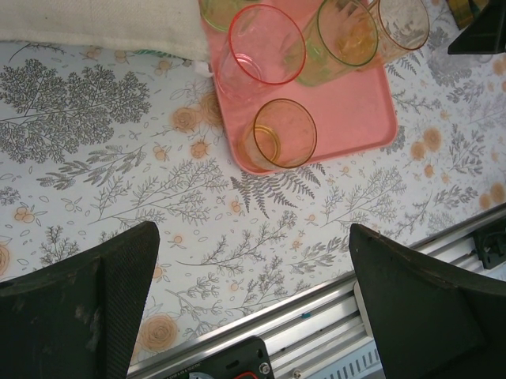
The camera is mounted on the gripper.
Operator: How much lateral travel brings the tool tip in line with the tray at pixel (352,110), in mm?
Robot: Estimate: 144 mm to the right.
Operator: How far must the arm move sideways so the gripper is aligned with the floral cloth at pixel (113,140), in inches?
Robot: 6.0 in to the left or so.
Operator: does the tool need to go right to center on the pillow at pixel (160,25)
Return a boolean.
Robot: False
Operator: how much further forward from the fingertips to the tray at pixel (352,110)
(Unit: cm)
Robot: I'd say 29.8 cm.
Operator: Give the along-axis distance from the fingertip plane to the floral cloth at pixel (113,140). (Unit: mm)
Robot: 174 mm in the pointing direction.
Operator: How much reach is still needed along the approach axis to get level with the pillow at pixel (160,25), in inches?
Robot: Around 8.2 in forward.
